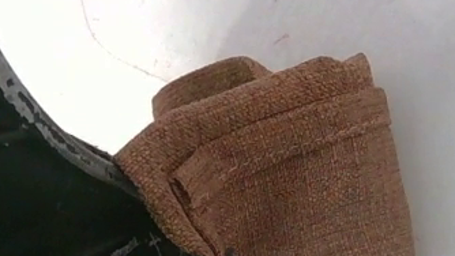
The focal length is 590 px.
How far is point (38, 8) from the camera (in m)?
0.27
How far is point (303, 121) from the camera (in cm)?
13.9
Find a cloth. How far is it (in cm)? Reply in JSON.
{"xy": [258, 165], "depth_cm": 13.7}
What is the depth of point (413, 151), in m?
0.17
